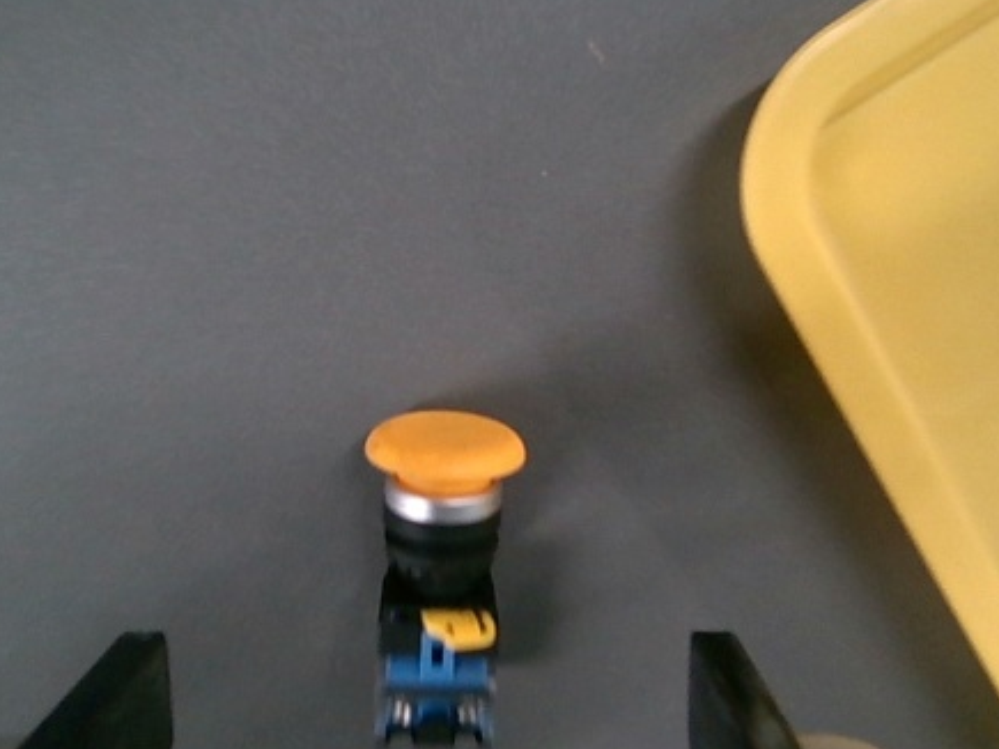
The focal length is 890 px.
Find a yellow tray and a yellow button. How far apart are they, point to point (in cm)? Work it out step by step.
Yellow tray: pixel (972, 161), depth ≈ 22.3 cm
Yellow button: pixel (435, 451), depth ≈ 21.2 cm
Difference in the image plane ≈ 15.3 cm
Depth difference = 22.3 − 21.2 = 1.1 cm
Distance = √(difference in the image plane² + depth difference²) = √(15.3² + 1.1²) = 15.3 cm
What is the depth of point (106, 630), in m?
0.24
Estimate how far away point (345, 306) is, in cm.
22.6
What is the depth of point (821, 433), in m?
0.24
